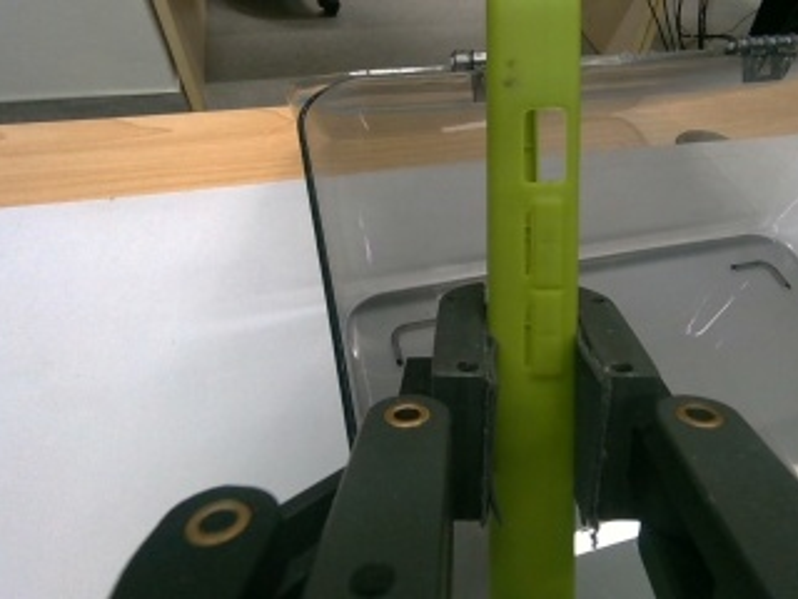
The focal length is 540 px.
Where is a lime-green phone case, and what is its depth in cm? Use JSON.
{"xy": [534, 273], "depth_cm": 9.0}
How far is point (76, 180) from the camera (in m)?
0.283
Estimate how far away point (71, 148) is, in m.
0.300
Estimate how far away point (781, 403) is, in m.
0.215
